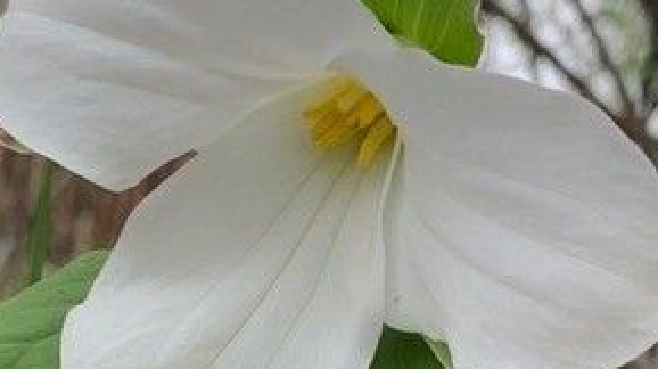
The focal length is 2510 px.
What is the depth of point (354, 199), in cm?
31.1
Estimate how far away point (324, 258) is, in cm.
30.6
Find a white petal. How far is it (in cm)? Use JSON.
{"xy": [226, 326], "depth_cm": 30.5}
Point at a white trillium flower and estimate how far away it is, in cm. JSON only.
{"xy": [297, 203], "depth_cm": 31.1}
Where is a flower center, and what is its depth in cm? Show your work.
Pixel: (349, 119)
Endpoints: (315, 99), (388, 140)
Apparent span = √((388 − 315)² + (140 − 99)²) = 84 px
Actual span ≈ 1.0 cm
Distance = focal length × actual span ÷ apparent span = 2510 × 1.0 ÷ 84 = 29.9 cm
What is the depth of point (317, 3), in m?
0.284
